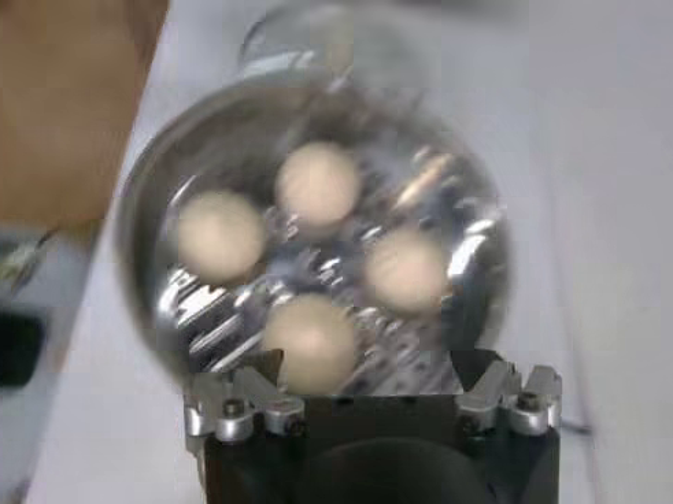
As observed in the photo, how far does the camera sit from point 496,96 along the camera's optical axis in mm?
742

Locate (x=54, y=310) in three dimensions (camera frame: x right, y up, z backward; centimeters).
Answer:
(-61.0, -12.6, -99.4)

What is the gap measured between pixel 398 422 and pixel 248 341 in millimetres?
233

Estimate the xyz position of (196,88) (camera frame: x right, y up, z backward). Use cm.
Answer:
(-19.9, 23.3, -65.4)

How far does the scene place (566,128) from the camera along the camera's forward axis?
712 millimetres

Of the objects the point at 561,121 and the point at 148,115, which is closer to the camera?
the point at 148,115

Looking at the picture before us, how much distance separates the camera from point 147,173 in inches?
13.61

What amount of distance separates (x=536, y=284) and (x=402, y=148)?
0.991 feet

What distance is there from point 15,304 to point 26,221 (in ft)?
1.596

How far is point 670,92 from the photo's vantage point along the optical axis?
0.793 meters

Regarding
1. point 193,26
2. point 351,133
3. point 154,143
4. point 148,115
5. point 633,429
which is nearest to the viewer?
point 154,143

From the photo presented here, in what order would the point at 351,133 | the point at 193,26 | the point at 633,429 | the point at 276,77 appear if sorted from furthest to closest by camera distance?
the point at 193,26
the point at 633,429
the point at 351,133
the point at 276,77

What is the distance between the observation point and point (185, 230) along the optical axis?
1.169 ft

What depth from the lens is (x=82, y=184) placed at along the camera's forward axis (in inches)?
55.64

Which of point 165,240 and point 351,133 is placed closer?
point 165,240

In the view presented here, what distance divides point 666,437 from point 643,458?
46mm

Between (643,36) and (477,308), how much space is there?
83.0 centimetres

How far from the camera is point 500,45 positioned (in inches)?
31.31

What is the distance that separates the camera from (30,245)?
1.084 m

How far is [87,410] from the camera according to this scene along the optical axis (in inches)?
18.34

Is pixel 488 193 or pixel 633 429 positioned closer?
pixel 488 193

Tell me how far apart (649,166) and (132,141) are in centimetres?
78.3

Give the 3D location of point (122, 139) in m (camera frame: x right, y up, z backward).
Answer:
(-0.694, 0.367, -1.499)
